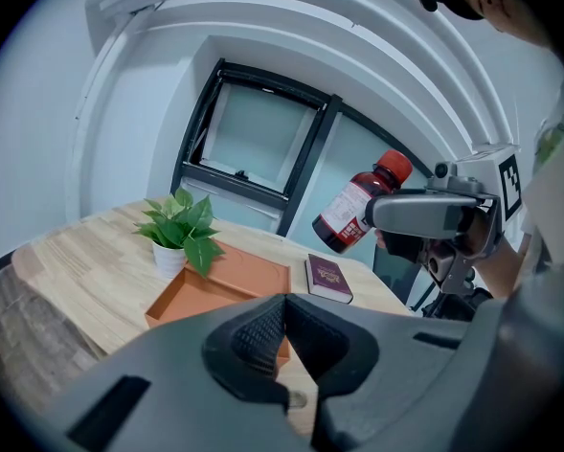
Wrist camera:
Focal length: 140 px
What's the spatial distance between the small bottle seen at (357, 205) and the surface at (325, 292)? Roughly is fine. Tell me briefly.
About 42 cm apart.
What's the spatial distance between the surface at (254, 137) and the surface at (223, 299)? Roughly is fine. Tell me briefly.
About 116 cm apart.
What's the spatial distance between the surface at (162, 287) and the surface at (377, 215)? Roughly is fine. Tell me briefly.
About 40 cm apart.
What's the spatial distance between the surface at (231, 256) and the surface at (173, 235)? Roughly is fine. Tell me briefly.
About 15 cm apart.
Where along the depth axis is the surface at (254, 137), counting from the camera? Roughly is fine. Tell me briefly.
105 cm, roughly.
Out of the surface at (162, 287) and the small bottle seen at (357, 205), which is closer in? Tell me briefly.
I'd say the small bottle seen at (357, 205).
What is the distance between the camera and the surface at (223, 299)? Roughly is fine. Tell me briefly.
Roughly 30 cm from the viewpoint.
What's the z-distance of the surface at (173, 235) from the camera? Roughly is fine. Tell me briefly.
Roughly 25 cm.
